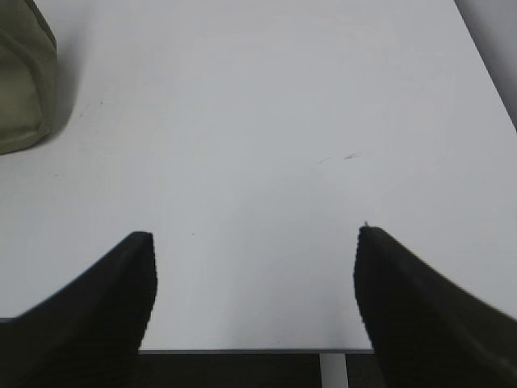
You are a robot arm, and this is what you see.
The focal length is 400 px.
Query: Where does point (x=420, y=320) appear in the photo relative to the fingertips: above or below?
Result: below
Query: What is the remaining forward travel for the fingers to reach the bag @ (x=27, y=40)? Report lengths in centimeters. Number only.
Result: 27.0
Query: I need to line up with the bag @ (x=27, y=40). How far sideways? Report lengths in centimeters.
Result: left: 19.3
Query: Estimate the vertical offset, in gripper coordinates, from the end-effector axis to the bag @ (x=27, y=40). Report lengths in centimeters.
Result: up: 3.9
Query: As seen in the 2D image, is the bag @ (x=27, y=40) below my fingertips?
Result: no
